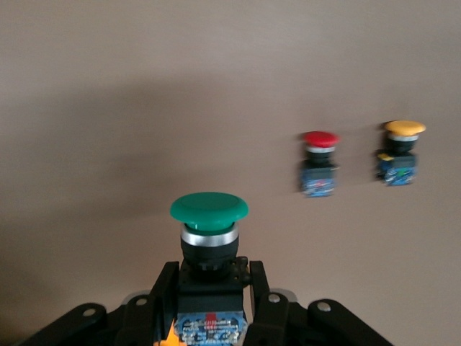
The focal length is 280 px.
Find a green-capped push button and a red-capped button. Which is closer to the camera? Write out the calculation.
Green-capped push button: at (209, 213), depth: about 13.0 cm
Red-capped button: at (315, 138), depth: about 32.7 cm
Comparison: 13.0 < 32.7
Closer to the camera: green-capped push button
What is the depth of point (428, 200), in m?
0.395
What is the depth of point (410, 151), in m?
0.365
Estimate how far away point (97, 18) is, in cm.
28.2
